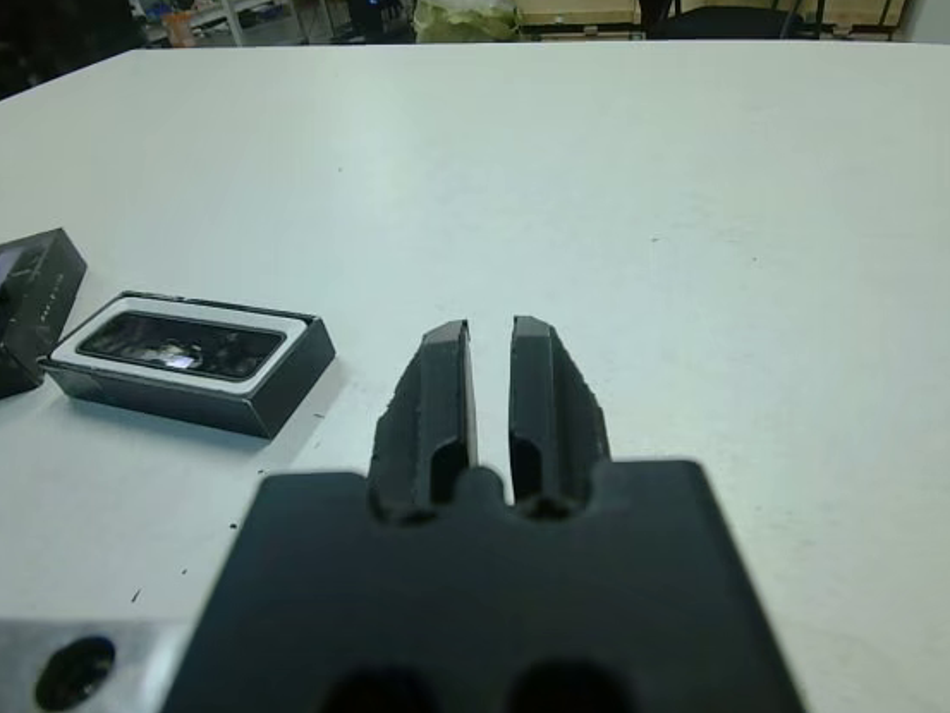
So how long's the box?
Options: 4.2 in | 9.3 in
4.2 in
